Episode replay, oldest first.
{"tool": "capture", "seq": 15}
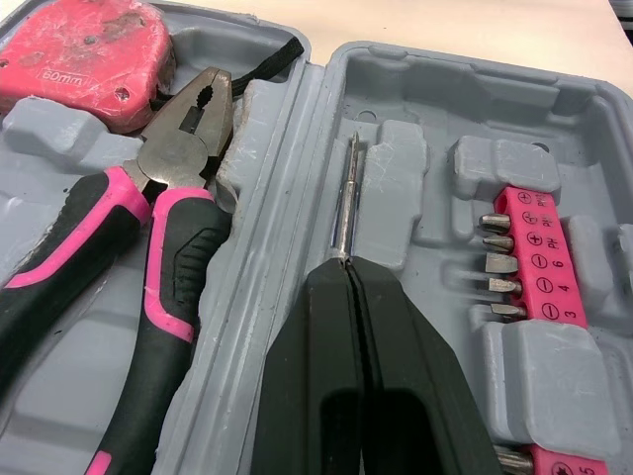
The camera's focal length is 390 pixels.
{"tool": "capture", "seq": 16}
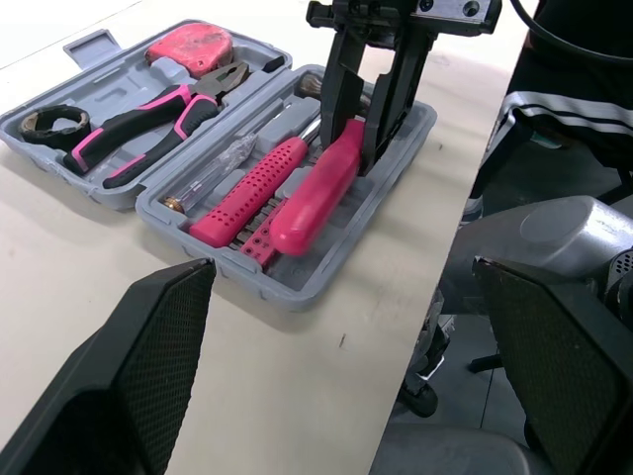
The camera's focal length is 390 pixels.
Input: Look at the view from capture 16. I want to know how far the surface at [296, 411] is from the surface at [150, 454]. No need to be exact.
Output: 112 mm.
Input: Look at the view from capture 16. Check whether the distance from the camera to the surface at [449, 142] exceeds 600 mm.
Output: No.
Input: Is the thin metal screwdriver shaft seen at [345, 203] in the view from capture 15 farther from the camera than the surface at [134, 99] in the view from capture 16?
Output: No.
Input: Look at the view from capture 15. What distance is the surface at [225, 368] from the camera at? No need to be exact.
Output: 91 mm.
